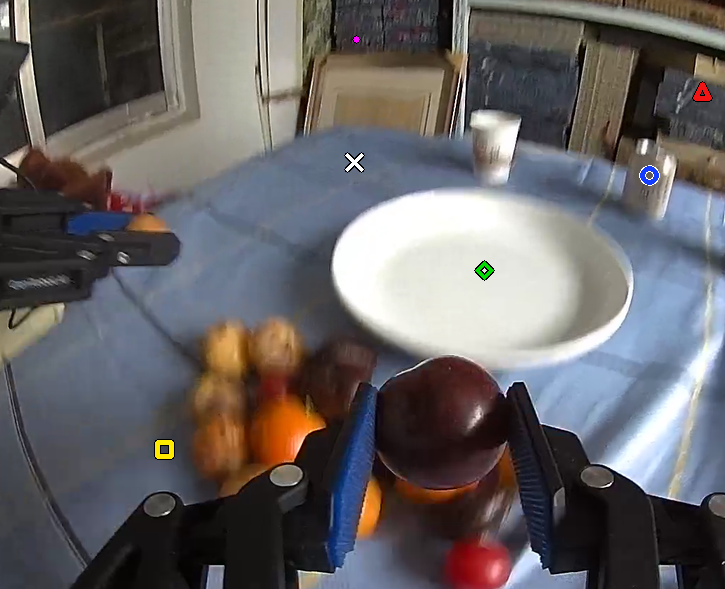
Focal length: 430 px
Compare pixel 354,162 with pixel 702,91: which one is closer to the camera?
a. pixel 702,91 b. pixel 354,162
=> b
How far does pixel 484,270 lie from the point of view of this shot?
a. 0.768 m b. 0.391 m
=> b
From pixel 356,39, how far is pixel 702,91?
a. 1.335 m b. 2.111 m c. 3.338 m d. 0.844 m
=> a
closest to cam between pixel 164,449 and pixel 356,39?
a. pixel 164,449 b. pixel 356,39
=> a
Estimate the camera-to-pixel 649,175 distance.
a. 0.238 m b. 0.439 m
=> b
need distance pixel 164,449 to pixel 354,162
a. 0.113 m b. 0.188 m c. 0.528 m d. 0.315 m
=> c
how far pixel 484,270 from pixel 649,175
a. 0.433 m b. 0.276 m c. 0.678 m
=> b
